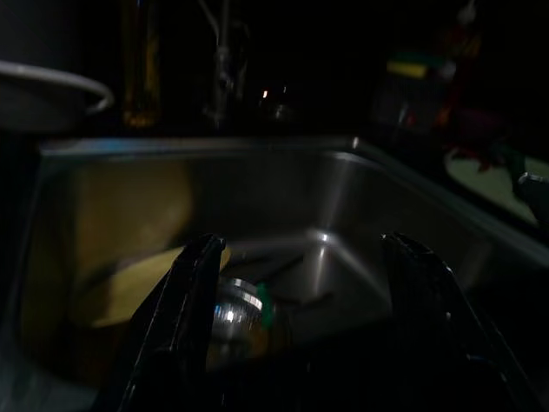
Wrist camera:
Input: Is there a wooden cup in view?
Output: No
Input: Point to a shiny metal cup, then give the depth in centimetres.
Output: column 234, row 308, 44.7cm
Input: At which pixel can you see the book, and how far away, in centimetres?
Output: Not in view
